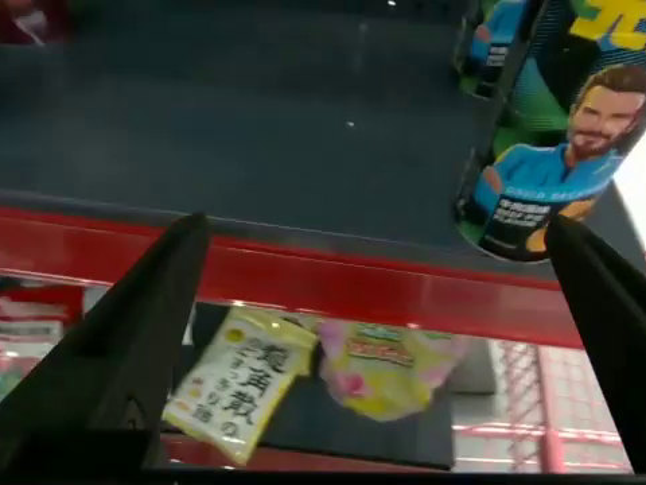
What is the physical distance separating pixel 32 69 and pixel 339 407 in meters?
0.51

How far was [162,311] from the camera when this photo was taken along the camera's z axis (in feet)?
0.32

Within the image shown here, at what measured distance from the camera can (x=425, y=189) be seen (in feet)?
0.85

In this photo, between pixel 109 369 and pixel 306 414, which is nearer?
pixel 109 369

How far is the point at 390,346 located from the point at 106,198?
362 mm

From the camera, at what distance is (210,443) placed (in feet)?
1.84

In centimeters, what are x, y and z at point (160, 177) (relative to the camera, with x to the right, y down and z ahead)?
(-9.4, -3.8, 26.0)

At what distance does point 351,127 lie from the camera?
302 mm

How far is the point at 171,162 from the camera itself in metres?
0.27

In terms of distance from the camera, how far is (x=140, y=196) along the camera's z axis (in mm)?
249

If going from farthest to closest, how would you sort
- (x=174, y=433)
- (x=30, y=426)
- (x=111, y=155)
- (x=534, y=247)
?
(x=174, y=433) → (x=111, y=155) → (x=534, y=247) → (x=30, y=426)

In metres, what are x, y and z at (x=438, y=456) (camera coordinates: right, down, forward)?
(0.153, 0.283, 0.579)

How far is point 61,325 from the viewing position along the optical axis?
63.5cm

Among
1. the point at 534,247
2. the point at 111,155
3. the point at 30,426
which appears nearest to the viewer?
the point at 30,426

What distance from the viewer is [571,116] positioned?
0.540ft

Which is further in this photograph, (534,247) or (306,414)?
(306,414)

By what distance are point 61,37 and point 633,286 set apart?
1.416 feet

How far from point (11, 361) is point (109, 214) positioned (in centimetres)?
51.7

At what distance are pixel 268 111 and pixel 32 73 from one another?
18.1 cm

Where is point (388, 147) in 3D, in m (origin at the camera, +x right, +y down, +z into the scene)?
(0.043, -0.062, 0.287)

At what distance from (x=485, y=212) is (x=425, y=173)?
6.6 cm

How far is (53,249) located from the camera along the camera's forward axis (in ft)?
0.80
